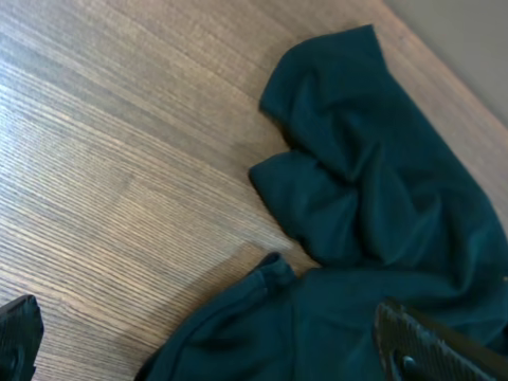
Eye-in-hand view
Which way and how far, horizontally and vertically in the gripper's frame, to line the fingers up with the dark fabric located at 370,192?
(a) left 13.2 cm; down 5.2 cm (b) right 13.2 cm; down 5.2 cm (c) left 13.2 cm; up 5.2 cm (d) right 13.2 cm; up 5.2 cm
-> b
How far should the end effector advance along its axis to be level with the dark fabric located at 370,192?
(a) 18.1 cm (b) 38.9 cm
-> a
